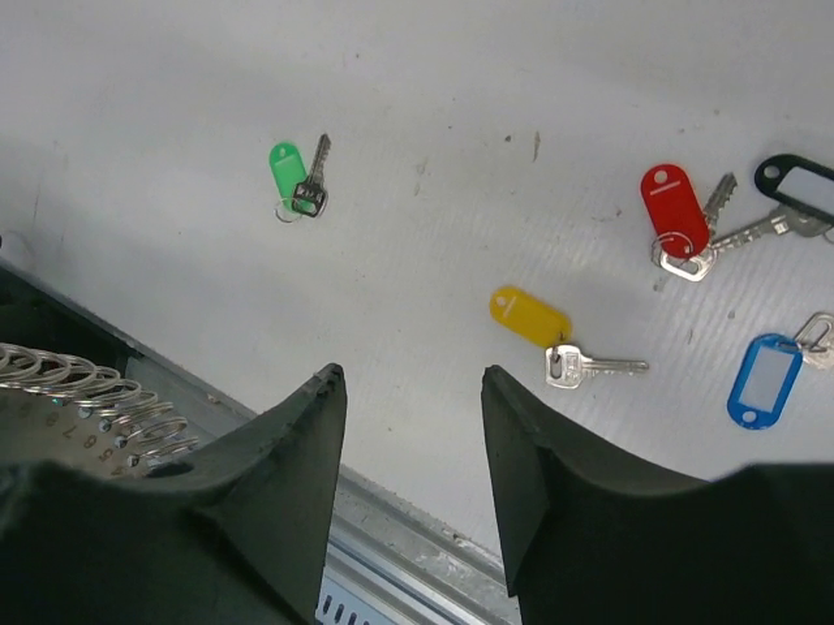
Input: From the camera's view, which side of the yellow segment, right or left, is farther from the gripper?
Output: right
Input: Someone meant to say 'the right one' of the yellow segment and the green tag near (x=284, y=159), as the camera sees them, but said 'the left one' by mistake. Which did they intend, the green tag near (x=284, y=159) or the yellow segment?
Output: the yellow segment
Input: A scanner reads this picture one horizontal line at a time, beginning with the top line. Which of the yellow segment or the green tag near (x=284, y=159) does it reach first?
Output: the green tag
